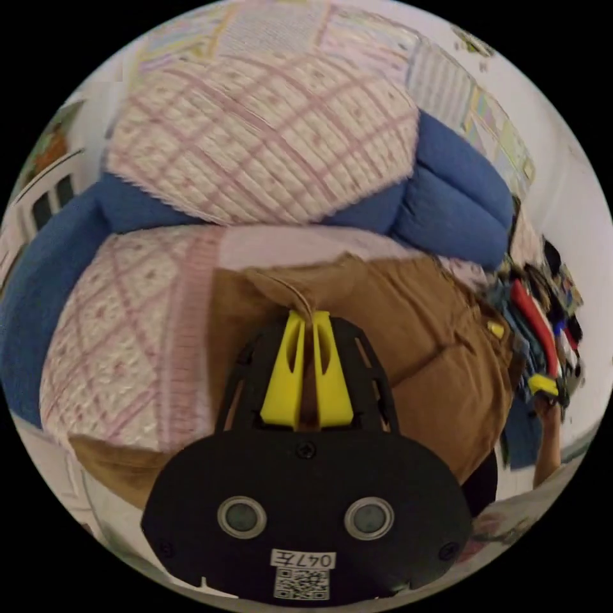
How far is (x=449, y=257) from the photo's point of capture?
0.943 meters

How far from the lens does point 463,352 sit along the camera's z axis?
1.546 ft

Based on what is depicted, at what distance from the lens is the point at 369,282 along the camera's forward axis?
0.604 metres

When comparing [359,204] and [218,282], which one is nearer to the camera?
[218,282]

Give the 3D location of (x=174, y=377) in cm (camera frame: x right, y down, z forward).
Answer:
(-30.6, 14.7, 31.2)

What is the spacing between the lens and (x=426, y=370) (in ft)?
1.351

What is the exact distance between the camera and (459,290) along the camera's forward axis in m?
0.766

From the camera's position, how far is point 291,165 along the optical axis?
51.8 centimetres

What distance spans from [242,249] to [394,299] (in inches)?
21.84

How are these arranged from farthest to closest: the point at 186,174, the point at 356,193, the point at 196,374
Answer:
the point at 356,193 → the point at 186,174 → the point at 196,374

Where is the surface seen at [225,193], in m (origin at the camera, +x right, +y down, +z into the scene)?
(-0.319, -0.440, 0.534)

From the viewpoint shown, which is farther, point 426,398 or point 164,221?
point 164,221

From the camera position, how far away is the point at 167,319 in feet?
1.262

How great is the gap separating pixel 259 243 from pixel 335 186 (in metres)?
0.377

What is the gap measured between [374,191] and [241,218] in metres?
0.579

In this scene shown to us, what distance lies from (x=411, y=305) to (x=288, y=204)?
0.606m

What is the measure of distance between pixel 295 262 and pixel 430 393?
0.571 metres

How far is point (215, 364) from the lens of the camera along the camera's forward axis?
1.079 ft

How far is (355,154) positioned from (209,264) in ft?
2.240

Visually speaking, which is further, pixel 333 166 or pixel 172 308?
pixel 333 166

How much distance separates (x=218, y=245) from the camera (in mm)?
553

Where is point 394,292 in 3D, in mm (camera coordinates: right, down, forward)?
(304, -72, 602)

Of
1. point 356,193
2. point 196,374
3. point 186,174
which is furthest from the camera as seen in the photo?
point 356,193
